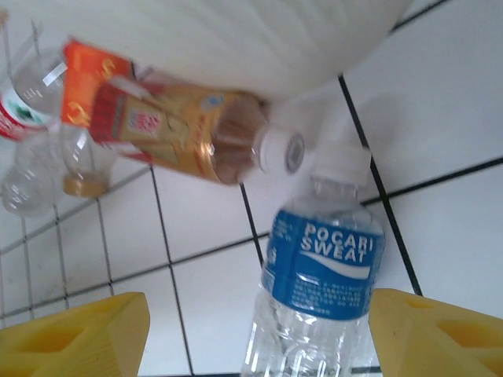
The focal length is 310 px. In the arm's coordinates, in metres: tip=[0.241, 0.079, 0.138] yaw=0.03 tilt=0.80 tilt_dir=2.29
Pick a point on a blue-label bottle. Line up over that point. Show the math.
Blue-label bottle: at (324, 275)
Spot straight below the gripper: (333, 276)
Offset right in the picture ≈ -0.004 m
Offset up in the picture ≈ 0.001 m
Picture right, in the arm's axes = (cos(yaw), sin(yaw)) = (cos(0.03), sin(0.03)) = (1.000, 0.030)
Picture up, in the arm's axes = (-sin(yaw), cos(yaw)) = (-0.030, 1.000)
Move = offset right · picture right + offset up · picture up = -0.004 · (1.000, 0.030) + 0.001 · (-0.030, 1.000) = (-0.004, 0.001) m
Goal = tip + move = (0.241, 0.079) + (-0.004, 0.001) = (0.237, 0.080) m
Distance to move = √((-0.004)² + 0.001²) = 0.004 m
Lined up before the move (within 0.02 m)? 0.004 < 0.02, so yes
